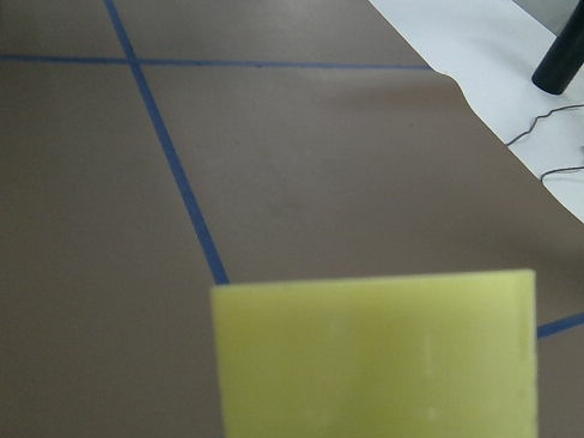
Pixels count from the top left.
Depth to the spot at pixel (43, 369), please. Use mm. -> 326 millimetres.
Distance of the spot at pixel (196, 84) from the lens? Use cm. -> 56.9 centimetres.
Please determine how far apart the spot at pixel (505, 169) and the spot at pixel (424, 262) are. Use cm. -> 21.4 centimetres.
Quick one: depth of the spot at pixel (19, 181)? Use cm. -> 41.9 centimetres.
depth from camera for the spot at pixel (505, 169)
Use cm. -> 61.3 centimetres.
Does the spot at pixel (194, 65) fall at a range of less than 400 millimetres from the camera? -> No.
